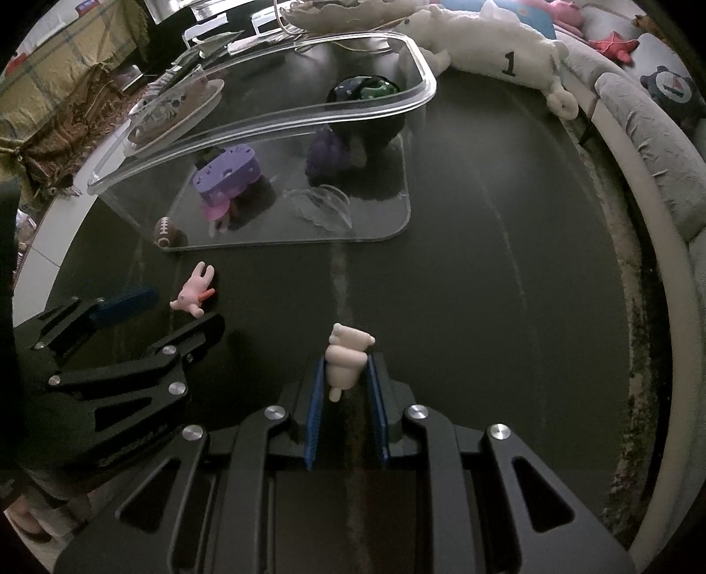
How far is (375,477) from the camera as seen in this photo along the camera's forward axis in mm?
114

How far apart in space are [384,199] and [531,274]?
11.3 cm

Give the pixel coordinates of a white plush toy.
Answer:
(498,48)

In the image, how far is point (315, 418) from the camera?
0.081 metres

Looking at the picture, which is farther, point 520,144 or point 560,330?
point 520,144

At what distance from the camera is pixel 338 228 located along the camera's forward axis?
177 millimetres

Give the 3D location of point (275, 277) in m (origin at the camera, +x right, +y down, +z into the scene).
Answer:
(-0.046, -0.007, 0.171)

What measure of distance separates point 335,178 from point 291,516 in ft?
0.755

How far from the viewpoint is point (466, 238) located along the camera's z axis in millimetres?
161

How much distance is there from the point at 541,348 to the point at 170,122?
49.7 cm

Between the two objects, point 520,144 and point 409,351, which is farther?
point 520,144

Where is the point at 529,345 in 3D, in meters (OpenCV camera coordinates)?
(0.105, 0.033, 0.127)

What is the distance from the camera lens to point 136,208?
0.157 m

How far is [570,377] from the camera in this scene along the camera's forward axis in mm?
113

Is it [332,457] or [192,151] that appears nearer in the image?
[192,151]

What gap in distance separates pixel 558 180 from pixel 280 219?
24.1 cm

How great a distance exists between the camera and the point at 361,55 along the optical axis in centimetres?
33.5

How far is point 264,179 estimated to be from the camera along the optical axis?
21.3 centimetres
